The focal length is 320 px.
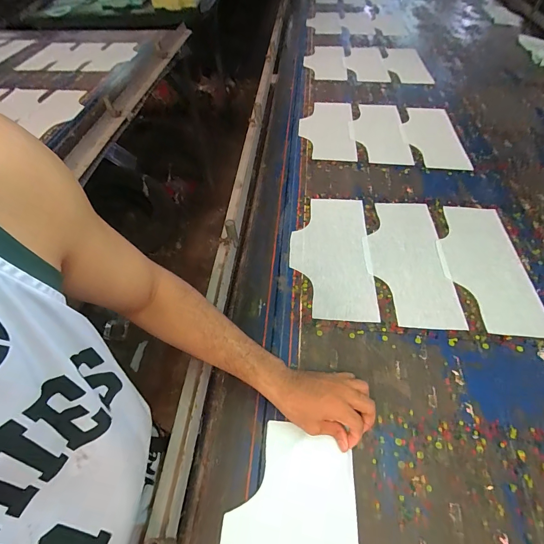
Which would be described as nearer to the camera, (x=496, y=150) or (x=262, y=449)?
(x=262, y=449)

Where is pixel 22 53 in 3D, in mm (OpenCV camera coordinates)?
(-1226, -1075, 1559)

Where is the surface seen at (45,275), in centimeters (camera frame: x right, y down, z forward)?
(-16.0, 0.2, 22.4)

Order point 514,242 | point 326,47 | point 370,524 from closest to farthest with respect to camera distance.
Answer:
point 370,524 → point 514,242 → point 326,47

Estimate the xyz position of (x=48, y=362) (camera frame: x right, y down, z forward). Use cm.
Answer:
(-15.6, 6.3, 22.1)

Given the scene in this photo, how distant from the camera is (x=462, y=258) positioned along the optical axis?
0.661 metres

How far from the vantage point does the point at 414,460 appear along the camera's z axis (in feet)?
1.465

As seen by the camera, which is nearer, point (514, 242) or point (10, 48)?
point (514, 242)

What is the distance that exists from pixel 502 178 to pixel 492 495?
2.477ft

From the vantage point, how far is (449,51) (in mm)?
1492

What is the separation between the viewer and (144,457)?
1.216ft

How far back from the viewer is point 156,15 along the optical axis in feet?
6.923

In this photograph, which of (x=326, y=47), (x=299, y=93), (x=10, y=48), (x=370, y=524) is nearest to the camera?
(x=370, y=524)

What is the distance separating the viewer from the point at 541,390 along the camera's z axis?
50.4 centimetres

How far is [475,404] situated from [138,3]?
2.846 metres

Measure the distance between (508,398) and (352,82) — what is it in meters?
1.118

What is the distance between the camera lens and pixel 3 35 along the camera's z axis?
5.465 ft

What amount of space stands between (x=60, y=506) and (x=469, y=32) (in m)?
2.394

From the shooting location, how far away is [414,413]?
0.481 meters

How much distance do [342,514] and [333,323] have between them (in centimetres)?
27.5

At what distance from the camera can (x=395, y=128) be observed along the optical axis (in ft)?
3.103

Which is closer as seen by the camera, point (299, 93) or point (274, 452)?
point (274, 452)
